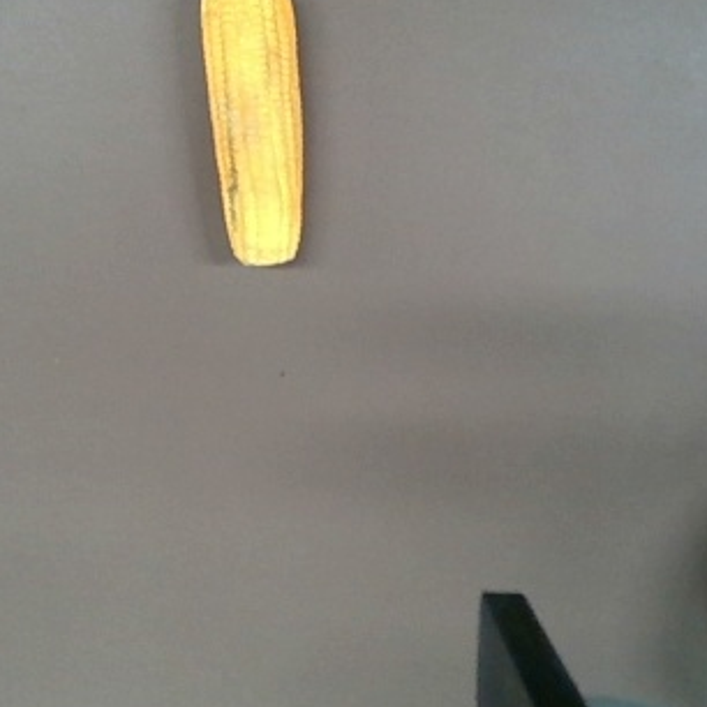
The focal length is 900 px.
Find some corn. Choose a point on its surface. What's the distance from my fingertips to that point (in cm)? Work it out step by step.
Where the fingertips would meet: at (224, 613), depth ≈ 16.4 cm
Corn: at (248, 28), depth ≈ 45.7 cm
Forward = object depth − fingertip depth = 45.7 − 16.4 = 29.3 cm
Right of the fingertips ≈ -0.7 cm
Down from the fingertips ≈ -19.2 cm
Straight-line distance = √(forward² + right² + down²) = √(29.3² + (-0.7)² + (-19.2)²) = 35.0 cm
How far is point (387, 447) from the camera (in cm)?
55.4
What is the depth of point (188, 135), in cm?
51.1
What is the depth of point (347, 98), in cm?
51.2
